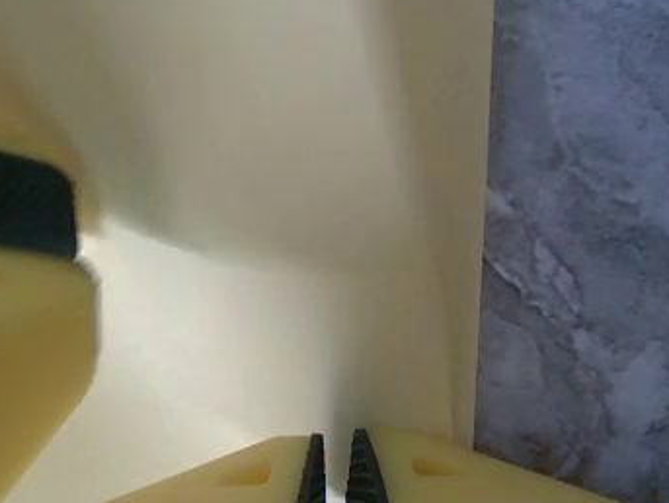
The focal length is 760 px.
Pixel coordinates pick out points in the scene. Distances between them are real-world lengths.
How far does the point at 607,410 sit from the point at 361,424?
0.03 m

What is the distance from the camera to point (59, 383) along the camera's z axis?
8.0 centimetres

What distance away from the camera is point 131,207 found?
0.327ft

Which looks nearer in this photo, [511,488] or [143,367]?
[511,488]

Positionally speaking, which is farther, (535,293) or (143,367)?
(143,367)

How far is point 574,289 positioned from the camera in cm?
7.6

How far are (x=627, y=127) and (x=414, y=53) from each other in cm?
2.1

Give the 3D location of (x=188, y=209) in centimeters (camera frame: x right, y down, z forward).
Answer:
(-1.8, -0.5, 9.5)

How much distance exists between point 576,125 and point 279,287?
39 mm

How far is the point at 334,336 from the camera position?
90 millimetres

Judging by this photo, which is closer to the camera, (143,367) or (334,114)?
(334,114)

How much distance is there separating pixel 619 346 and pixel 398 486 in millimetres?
26

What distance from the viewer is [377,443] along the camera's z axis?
8.9 centimetres

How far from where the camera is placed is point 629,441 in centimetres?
7.9

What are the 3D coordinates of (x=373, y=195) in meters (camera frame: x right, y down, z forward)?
(0.004, -0.006, 0.081)

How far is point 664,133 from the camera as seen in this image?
0.219 feet

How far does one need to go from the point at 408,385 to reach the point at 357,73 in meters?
0.04

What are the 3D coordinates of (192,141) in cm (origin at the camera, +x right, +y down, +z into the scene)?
(-1.7, -1.3, 9.1)

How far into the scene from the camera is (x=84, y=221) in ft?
0.35

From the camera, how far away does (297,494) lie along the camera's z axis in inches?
3.05

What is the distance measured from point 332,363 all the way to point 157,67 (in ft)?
0.14
